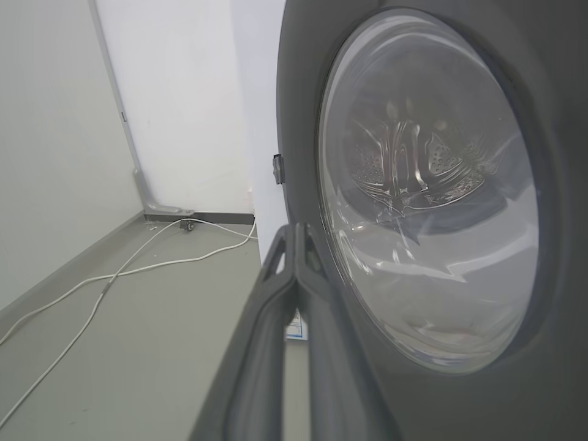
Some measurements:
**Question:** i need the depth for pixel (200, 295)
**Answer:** Around 91.5 cm.

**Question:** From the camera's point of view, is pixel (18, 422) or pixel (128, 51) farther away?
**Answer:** Pixel (128, 51).

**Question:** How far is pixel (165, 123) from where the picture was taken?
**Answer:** Around 113.4 cm.

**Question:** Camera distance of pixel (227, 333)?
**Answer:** Around 77.4 cm.

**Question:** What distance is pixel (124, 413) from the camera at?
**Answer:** Around 61.5 cm.

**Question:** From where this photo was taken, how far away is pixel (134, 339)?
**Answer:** Around 78.9 cm.

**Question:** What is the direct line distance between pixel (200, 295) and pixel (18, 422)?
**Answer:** Around 45.8 cm.

